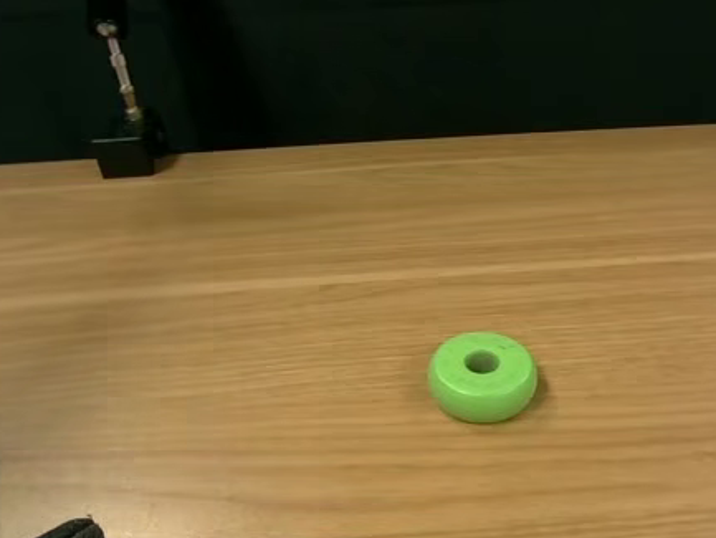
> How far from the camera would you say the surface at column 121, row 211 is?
~53.3 centimeters.
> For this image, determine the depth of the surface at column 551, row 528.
~24.7 centimeters.
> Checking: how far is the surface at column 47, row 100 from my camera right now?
~75.3 centimeters.
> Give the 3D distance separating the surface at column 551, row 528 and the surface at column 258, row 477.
~12.9 centimeters.
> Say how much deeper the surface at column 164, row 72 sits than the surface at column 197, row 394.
~38.5 centimeters.
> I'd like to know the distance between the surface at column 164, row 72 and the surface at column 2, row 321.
~39.4 centimeters.
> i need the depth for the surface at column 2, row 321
~41.3 centimeters.
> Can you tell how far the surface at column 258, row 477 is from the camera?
~28.7 centimeters.
